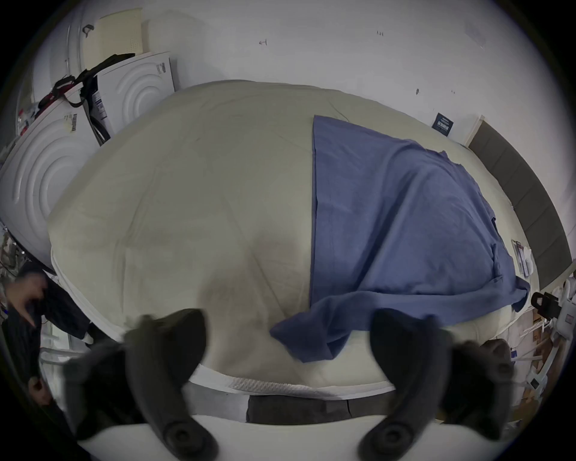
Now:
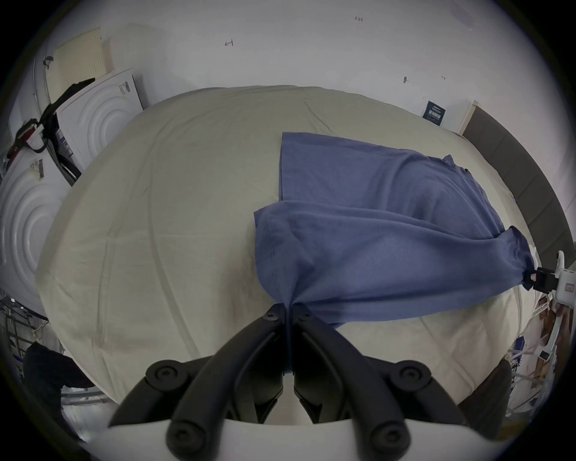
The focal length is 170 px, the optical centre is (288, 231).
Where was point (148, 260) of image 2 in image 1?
[203, 177]
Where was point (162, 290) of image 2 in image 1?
[215, 195]
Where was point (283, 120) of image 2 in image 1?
[312, 109]
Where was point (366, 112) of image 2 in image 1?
[379, 114]
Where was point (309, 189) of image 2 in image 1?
[334, 150]
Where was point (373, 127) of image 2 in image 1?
[384, 124]
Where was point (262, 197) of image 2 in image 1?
[301, 149]
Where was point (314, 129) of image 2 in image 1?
[337, 118]
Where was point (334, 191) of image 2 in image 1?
[352, 154]
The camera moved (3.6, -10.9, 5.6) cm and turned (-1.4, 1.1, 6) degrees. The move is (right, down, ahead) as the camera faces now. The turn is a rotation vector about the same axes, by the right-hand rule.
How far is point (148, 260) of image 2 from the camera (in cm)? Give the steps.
In image 1: (203, 177)
Lens distortion: too large to triangulate
Depth ~ 16.5 cm
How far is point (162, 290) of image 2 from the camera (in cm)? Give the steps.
In image 1: (215, 195)
Lens distortion: too large to triangulate
Depth ~ 15.1 cm
